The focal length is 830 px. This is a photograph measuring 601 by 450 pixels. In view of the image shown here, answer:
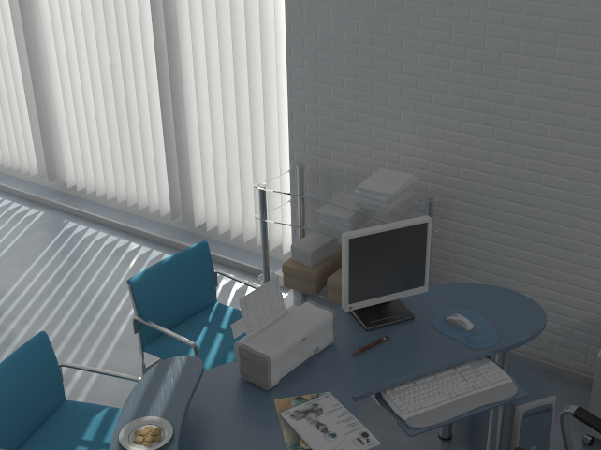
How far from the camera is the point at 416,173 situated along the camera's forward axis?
4240 mm

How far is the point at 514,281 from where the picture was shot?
163 inches

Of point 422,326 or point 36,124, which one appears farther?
point 36,124

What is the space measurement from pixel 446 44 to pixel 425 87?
0.80 feet

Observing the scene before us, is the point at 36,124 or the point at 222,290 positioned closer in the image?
the point at 222,290

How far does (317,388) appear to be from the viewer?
2912 millimetres

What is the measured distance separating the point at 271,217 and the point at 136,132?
1.55 meters

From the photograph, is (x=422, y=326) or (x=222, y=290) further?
(x=222, y=290)

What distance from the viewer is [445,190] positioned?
4175 millimetres

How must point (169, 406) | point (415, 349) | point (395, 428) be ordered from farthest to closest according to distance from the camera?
1. point (395, 428)
2. point (415, 349)
3. point (169, 406)

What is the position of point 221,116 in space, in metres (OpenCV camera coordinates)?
(-0.48, -0.66, 5.03)

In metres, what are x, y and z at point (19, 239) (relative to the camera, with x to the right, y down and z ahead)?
(-1.90, 0.10, 5.66)

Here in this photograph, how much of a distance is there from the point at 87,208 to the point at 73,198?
0.73 ft

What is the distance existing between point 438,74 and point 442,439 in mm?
1707

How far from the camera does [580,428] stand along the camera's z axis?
3817 millimetres

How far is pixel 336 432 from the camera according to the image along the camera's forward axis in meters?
2.69

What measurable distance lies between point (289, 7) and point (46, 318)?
2.22 m

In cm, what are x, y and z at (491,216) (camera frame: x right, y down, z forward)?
(95, -4, 408)

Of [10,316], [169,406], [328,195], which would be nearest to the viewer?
[169,406]

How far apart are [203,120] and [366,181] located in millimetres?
1428

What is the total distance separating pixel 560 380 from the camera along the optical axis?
414 cm

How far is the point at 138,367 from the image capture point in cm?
433

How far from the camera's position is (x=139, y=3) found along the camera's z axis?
4.94 meters
